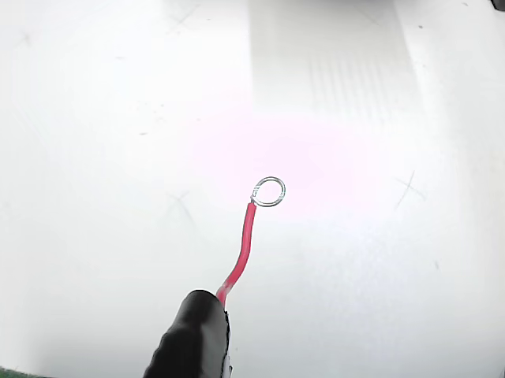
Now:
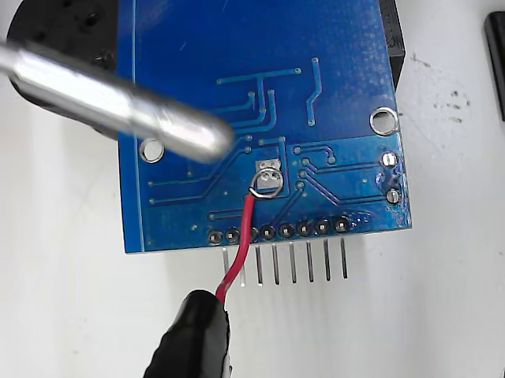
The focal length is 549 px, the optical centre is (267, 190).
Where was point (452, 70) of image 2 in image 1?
out of view
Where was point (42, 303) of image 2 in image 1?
[117, 94]
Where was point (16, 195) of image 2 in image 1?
[111, 21]
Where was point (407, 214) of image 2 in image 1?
out of view
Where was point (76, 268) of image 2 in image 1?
[163, 66]
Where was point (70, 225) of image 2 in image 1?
[163, 38]
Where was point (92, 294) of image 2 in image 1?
[175, 83]
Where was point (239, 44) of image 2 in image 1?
out of view
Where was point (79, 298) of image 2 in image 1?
[160, 88]
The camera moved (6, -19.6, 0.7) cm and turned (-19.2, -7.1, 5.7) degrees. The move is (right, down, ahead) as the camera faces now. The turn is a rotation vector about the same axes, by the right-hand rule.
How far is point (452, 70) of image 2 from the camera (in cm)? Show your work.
Match in image 1: out of view, so can't triangulate
Estimated depth ≈ 23.1 cm
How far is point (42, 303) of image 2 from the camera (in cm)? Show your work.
Match in image 1: (117, 94)
Lens distortion: too large to triangulate
Estimated depth ≈ 25.3 cm
